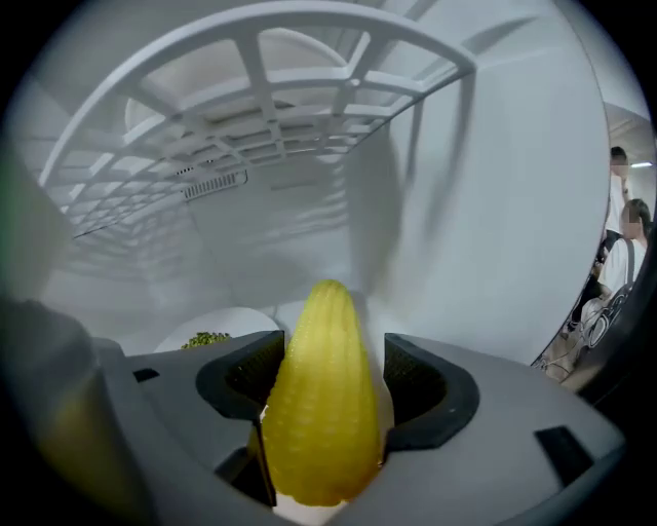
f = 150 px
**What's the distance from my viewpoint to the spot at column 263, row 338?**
7.5 cm, roughly.

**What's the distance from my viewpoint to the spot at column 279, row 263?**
19.7 cm, roughly.

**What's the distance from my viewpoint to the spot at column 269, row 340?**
7.5 cm, roughly.

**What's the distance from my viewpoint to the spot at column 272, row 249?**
19.0 cm, roughly.

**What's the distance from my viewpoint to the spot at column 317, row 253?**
20.0 cm, roughly.

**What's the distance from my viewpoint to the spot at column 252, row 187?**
16.0 cm, roughly.

